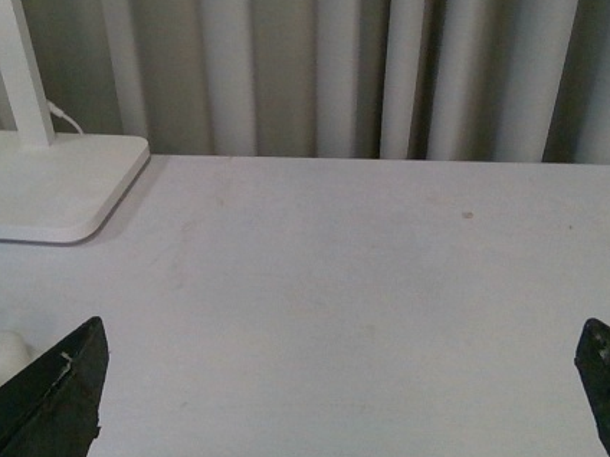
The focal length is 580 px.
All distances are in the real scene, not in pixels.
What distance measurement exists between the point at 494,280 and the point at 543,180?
0.552 ft

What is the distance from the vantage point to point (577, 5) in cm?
49.7

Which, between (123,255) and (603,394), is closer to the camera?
(603,394)

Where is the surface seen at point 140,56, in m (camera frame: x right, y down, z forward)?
(-0.157, -0.164, 0.532)

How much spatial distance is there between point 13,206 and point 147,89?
0.602 ft

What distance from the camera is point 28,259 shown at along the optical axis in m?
0.406

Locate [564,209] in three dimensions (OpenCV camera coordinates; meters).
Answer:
(0.210, -0.016, 0.470)

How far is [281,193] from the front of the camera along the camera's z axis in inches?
19.33

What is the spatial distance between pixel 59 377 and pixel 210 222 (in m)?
0.373

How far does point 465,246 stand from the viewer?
0.425 m

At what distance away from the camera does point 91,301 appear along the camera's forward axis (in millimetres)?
370

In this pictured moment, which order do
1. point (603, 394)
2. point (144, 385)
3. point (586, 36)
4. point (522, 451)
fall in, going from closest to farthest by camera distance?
point (603, 394) → point (522, 451) → point (144, 385) → point (586, 36)

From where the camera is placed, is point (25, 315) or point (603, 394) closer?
point (603, 394)

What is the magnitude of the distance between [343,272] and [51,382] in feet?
1.061

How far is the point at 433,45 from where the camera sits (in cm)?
51.7

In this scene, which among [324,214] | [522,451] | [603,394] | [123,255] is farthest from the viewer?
[324,214]

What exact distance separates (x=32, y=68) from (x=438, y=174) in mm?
365

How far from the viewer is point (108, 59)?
53.8 cm

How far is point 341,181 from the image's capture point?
1.674 ft

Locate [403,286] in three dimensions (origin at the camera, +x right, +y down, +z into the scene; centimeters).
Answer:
(6.5, 3.8, 38.6)

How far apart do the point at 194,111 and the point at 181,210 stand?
0.146 metres

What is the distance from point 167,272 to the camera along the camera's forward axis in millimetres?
395

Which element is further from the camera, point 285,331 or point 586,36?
point 586,36
